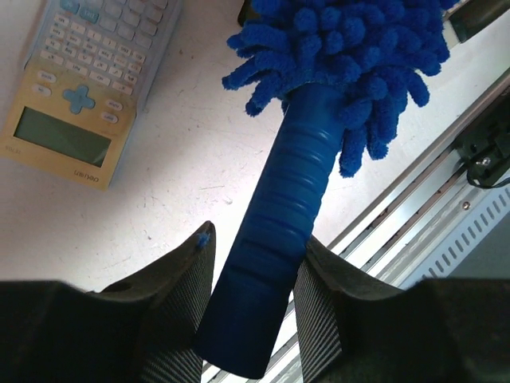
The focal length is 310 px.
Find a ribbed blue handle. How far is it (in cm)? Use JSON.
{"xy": [245, 313], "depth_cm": 10.2}
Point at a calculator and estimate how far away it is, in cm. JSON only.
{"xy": [96, 52], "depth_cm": 22.3}
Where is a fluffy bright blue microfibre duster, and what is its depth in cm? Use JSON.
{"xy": [343, 63], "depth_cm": 11.9}
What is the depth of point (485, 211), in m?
0.356
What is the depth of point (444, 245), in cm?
34.6
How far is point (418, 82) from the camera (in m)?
0.130
